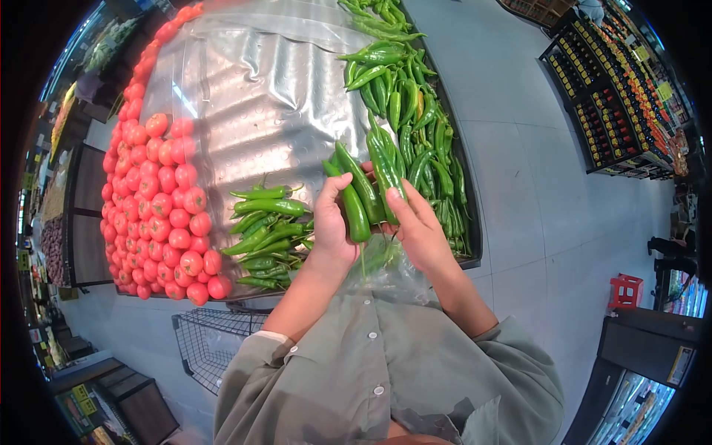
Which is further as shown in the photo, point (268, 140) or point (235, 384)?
point (268, 140)

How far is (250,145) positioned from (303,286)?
0.380 metres

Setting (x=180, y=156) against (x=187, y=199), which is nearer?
(x=180, y=156)

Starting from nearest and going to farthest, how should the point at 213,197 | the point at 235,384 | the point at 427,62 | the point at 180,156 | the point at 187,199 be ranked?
the point at 235,384 → the point at 180,156 → the point at 187,199 → the point at 213,197 → the point at 427,62

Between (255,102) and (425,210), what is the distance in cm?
45.9

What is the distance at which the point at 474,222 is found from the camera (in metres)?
0.575

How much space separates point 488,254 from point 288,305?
1.600 meters

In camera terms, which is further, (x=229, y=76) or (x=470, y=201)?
(x=470, y=201)

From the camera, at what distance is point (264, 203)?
1.607 feet

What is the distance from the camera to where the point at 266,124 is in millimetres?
458

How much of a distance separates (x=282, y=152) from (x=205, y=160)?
227 mm

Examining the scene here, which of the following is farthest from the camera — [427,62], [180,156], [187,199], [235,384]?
[427,62]

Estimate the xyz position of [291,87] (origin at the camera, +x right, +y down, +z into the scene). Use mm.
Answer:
(-177, -348, 453)

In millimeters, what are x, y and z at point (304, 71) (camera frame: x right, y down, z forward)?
(-156, -415, 470)

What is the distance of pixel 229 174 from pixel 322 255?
40.2 cm

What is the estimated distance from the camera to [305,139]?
486 mm

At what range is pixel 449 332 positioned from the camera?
29.3 cm

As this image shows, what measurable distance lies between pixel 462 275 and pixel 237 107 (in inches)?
23.24

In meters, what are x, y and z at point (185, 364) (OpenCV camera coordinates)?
(-0.957, 0.707, 0.776)

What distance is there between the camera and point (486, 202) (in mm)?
1553

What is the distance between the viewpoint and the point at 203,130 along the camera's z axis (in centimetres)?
44.6

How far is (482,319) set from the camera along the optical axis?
0.329 metres

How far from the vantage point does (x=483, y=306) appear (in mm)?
331
